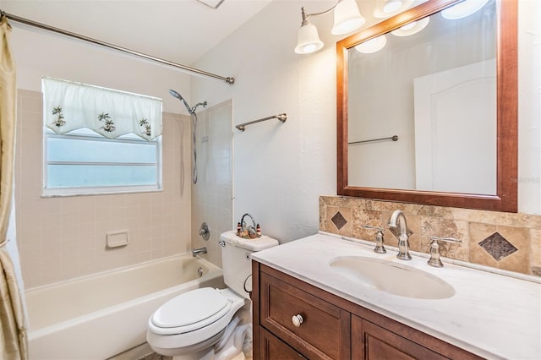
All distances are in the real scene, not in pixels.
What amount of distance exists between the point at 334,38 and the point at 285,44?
366 millimetres

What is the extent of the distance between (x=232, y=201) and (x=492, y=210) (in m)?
1.55

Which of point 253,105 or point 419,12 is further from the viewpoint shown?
point 253,105

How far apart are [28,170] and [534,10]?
9.47 feet

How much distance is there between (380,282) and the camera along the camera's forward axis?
90 centimetres

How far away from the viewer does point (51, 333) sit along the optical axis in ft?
4.18

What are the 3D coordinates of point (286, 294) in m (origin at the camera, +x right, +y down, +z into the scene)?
(0.06, 0.41, 0.82)

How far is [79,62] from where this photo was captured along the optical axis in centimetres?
194

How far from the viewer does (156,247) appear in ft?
7.68

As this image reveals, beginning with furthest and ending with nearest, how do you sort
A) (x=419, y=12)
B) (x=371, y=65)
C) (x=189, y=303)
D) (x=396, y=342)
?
(x=189, y=303) > (x=371, y=65) > (x=419, y=12) > (x=396, y=342)

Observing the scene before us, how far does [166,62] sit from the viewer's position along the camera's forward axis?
5.16 feet

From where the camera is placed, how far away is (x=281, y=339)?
2.74ft

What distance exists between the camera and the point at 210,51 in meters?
2.16

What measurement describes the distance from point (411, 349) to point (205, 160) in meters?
2.09

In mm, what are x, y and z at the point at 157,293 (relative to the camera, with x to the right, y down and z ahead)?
(-800, 806, 1641)

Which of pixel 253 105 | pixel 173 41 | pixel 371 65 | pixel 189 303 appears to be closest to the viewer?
pixel 371 65

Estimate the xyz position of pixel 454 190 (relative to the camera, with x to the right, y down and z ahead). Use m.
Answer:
(0.67, 0.04, 0.84)

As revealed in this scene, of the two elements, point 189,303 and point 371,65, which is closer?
point 371,65

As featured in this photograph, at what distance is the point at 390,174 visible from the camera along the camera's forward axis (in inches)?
40.5

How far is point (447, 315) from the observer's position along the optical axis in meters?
0.53

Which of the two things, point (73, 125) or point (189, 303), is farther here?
point (73, 125)

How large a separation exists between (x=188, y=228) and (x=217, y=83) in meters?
1.54

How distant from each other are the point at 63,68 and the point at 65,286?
1756 millimetres
